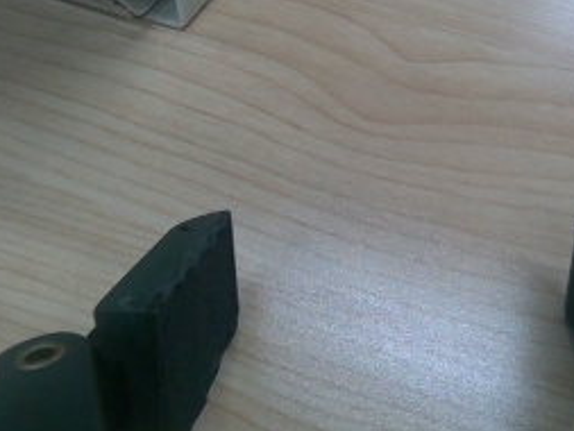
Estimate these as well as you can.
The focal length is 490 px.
**Question:** Who is nearer to the camera, the spot at pixel (214, 336) or the spot at pixel (80, 137)?
**Answer:** The spot at pixel (214, 336)

**Question:** What's the depth to the spot at pixel (493, 71), in millimeters? Roughly is fine. Say it as you would aloud.
**Answer:** One hundred thirty-five millimetres

**Question:** The spot at pixel (321, 398) closer than 300 millimetres to the lens? (Y/N)
**Answer:** Y

**Question:** Is the spot at pixel (216, 200) at less than 60 millimetres from the camera? (Y/N)
**Answer:** N

**Question:** Which is farther from the spot the photo was taken from, the spot at pixel (169, 132) or the spot at pixel (73, 1)?
**Answer:** The spot at pixel (73, 1)

**Question:** how far the spot at pixel (493, 71) from the spot at pixel (80, 137)
(Unit: millimeters) Roughly is fine. Say it as you would aloud.
**Answer:** One hundred sixteen millimetres

